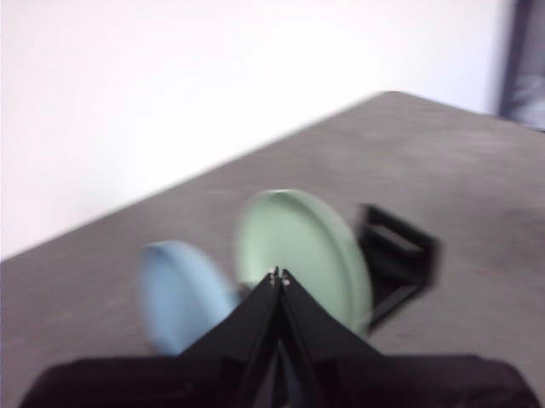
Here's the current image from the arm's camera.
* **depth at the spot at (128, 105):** 0.708 m
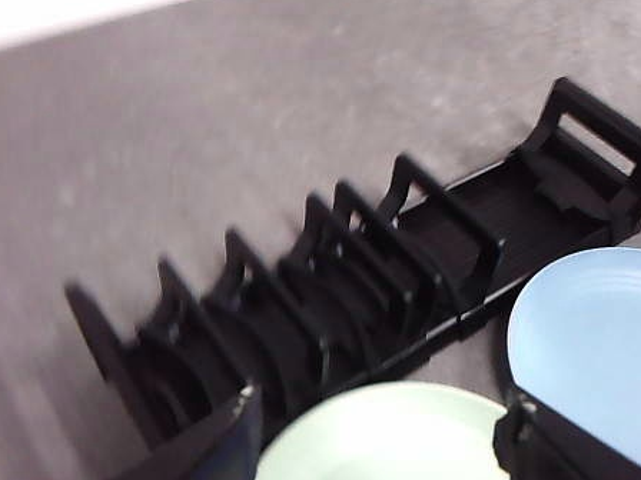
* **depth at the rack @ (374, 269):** 0.411 m
